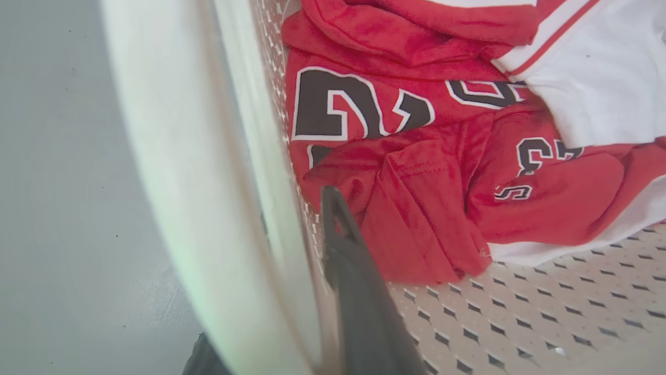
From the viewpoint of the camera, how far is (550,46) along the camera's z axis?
180 millimetres

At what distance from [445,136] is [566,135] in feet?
0.210

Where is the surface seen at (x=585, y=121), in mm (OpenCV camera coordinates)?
(142, -37, 182)

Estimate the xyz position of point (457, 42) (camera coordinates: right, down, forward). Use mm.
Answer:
(71, -83, 183)

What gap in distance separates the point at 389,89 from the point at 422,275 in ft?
0.365

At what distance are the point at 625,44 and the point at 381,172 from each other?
0.161m

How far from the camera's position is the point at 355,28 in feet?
0.590

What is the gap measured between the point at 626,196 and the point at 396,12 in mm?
178

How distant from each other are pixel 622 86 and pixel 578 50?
1.40 inches

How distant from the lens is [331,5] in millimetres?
180

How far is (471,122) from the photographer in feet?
0.660

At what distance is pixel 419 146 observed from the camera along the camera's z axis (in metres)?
0.193

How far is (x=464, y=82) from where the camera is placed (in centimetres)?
19.5

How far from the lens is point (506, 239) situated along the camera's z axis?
7.83 inches

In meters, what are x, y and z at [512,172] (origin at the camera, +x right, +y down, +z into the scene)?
(0.103, -0.008, 0.187)

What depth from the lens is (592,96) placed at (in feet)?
0.606

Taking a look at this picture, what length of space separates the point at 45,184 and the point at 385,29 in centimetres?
25.1

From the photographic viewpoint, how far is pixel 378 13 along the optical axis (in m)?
0.180
